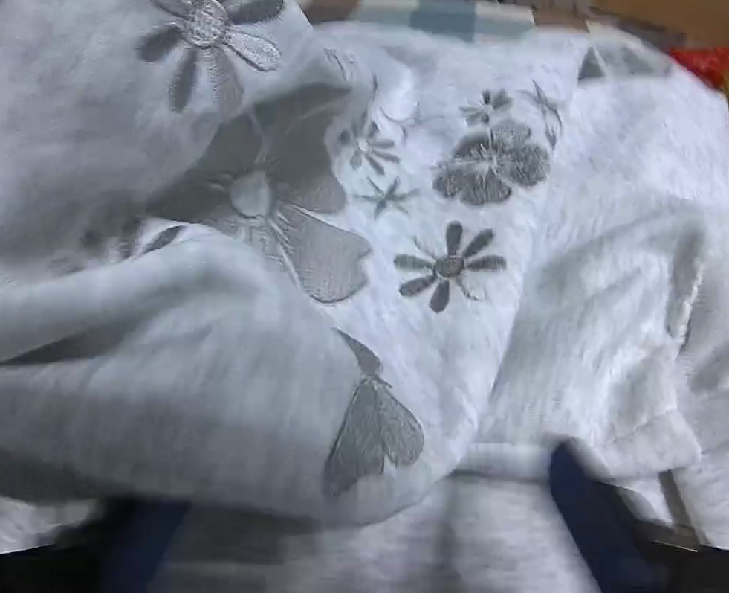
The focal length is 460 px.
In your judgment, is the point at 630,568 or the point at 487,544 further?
the point at 487,544

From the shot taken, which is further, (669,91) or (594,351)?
(669,91)

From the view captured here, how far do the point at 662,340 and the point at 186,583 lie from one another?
21.4cm

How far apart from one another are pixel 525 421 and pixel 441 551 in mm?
58

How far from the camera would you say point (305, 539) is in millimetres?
151

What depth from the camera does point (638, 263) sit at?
187 mm

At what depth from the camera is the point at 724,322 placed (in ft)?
0.53

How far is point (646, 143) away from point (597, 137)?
0.107 feet

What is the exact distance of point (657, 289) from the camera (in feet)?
0.58

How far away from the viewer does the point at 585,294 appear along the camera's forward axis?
0.19m

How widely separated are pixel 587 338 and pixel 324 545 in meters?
0.13

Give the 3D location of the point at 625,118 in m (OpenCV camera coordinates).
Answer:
(0.172, -0.119, 0.254)

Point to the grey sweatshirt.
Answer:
[510,256]

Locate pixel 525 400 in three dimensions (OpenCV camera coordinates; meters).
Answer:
(0.063, 0.040, 0.168)

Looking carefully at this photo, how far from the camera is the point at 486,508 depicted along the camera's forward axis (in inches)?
5.93

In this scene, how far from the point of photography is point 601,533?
6.9 centimetres

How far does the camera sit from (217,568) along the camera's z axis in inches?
5.66

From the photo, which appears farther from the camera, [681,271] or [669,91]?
[669,91]
